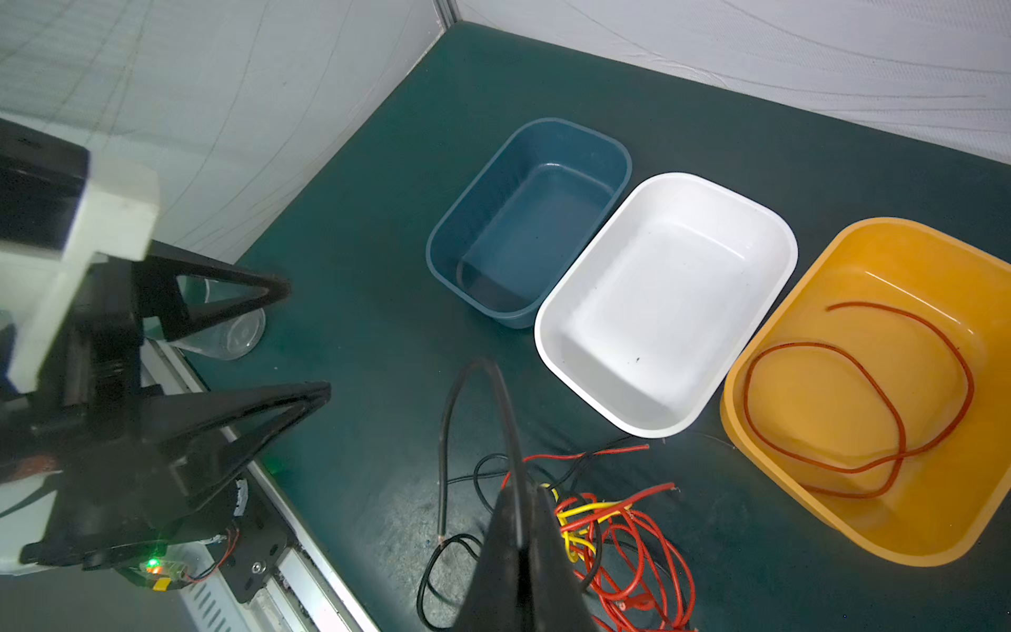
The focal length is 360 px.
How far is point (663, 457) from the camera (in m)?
0.34
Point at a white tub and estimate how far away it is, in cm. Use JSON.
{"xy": [651, 314], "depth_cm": 38.9}
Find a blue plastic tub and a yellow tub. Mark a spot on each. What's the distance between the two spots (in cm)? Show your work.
Blue plastic tub: at (507, 240), depth: about 46.8 cm
Yellow tub: at (890, 262), depth: about 33.4 cm
Difference across the image: about 36.8 cm
Depth difference = 46.8 - 33.4 = 13.4 cm
Total distance = sqrt(difference across the image^2 + depth difference^2) = sqrt(36.8^2 + 13.4^2) = 39.2 cm
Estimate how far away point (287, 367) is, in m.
0.47
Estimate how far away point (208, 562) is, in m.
0.38
